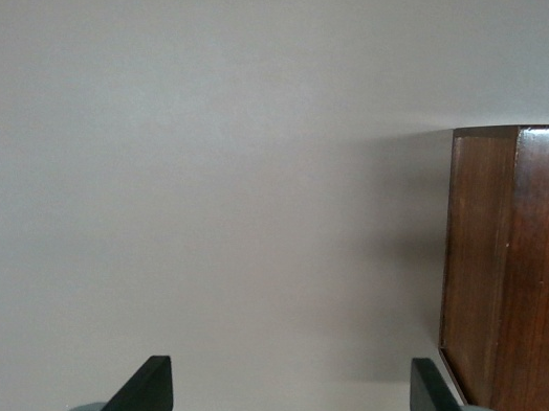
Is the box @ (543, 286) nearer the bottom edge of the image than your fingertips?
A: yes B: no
B
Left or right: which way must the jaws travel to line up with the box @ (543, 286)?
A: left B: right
B
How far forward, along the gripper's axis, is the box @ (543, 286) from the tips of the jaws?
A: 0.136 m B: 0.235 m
B
